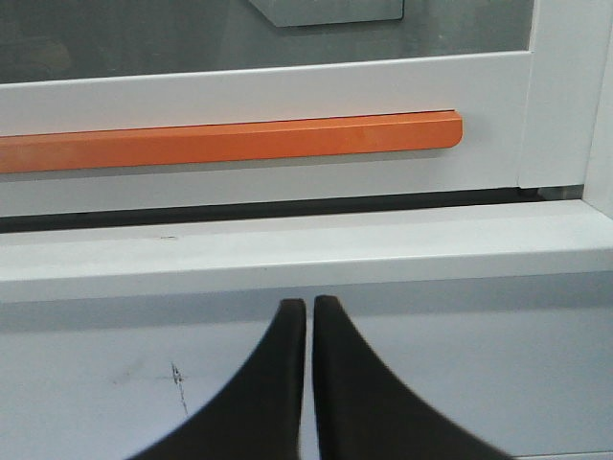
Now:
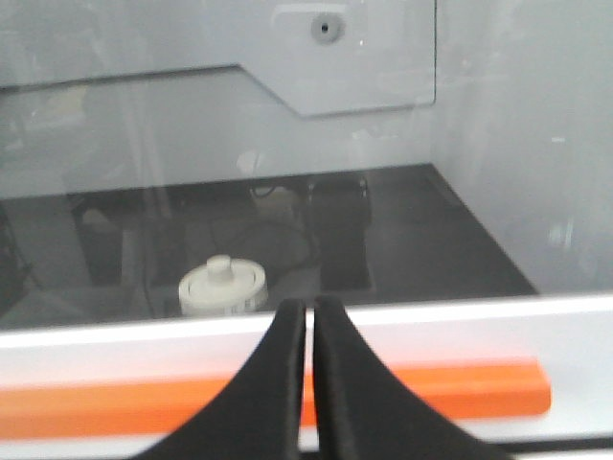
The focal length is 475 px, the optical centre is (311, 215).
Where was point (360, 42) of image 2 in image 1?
out of view
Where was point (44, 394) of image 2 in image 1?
[31, 136]
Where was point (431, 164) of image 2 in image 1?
hidden
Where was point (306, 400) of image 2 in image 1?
[258, 135]
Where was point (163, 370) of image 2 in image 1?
[136, 120]
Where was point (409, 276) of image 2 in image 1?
hidden
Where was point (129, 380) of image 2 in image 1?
[107, 128]
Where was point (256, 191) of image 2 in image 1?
hidden
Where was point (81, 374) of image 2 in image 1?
[64, 122]
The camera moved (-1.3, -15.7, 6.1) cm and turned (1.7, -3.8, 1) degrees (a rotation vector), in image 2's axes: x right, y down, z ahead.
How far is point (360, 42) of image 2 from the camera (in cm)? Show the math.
In image 1: out of view, so can't triangulate
Estimated depth ≈ 88.3 cm
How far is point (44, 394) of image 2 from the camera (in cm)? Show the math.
In image 1: (31, 136)
Lens distortion: small
With the camera's turn undone = (31, 136) rotated by (-1.7, 3.8, -1) degrees = (72, 157)
Parallax in y = 157 − 394 = -237 px
Pixels from centre = 157 − 215 = -58 px
Depth = (focal length × move down − pixels from centre × move ahead) ÷ parallax = (475 × (-15.7) − (-58) × 6.1) ÷ (-237) = (-7457.5 − (-353.8)) ÷ (-237) = -7103.7 ÷ (-237) = 30.0 cm
